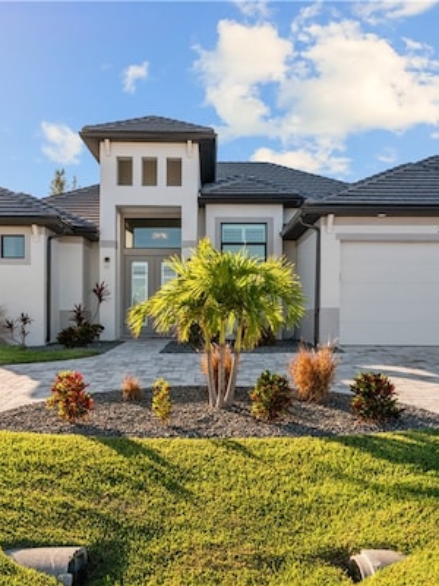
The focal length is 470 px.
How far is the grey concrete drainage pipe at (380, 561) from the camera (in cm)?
300.0
